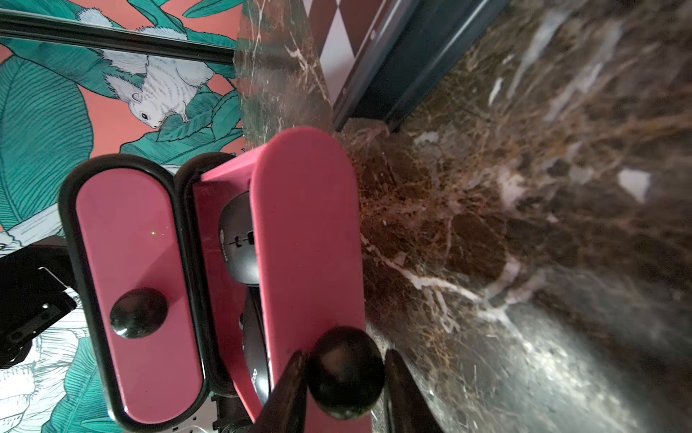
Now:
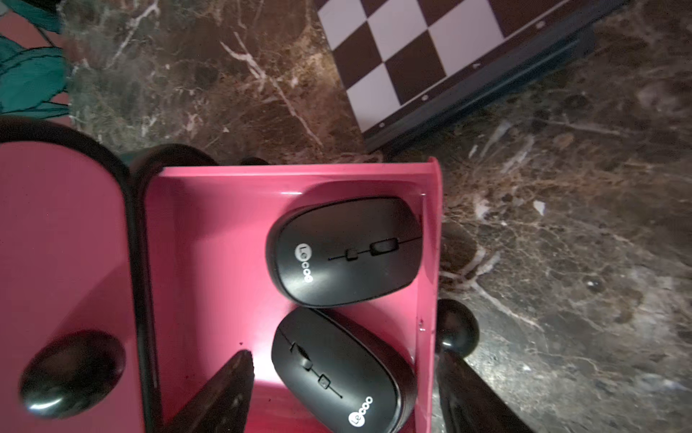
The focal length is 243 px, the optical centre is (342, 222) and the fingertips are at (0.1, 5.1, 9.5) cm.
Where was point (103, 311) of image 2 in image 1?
[164, 276]
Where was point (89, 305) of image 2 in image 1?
[154, 270]
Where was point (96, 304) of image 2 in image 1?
[159, 270]
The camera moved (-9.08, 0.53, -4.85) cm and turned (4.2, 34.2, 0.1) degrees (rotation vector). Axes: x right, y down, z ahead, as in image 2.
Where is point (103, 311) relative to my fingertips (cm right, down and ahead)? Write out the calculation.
Same point in image 1: (164, 276)
Lens distortion: small
Without the rotation = (164, 276) rotated by (-4.2, -34.2, -0.1) degrees = (-368, 391)
Shift in x = -368 - 103 = -471 px
Pixels from centre = -368 - 342 = -710 px
Depth = (focal length · move right - pixels from centre · move ahead) / shift = (243 · (-9.08) - (-710) · (-4.85)) / (-471) = (-2206.44 - 3443.5) / (-471) = -5649.94 / (-471) = 12.0 cm
Right of the camera ≈ -11.9 cm
Down from the camera ≈ 4.1 cm
Offset = (right, down, depth) - fingertips = (-11.9, 4.1, 12.0) - (0.1, 5.1, 9.5) = (-12.0, -1.0, 2.5) cm
Would the fingertips close on that exact spot? no
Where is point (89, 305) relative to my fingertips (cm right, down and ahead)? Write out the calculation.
Same point in image 1: (154, 270)
Lens distortion: small
Without the rotation = (154, 270) rotated by (-4.2, -34.2, -0.1) degrees = (-430, 384)
Shift in x = -430 - 89 = -519 px
Pixels from centre = -430 - 342 = -772 px
Depth = (focal length · move right - pixels from centre · move ahead) / shift = (243 · (-9.08) - (-772) · (-4.85)) / (-519) = (-2206.44 - 3744.2) / (-519) = -5950.64 / (-519) = 11.5 cm
Right of the camera ≈ -12.0 cm
Down from the camera ≈ 3.7 cm
Offset = (right, down, depth) - fingertips = (-12.0, 3.7, 11.5) - (0.1, 5.1, 9.5) = (-12.1, -1.4, 2.0) cm
Would the fingertips close on that exact spot? no
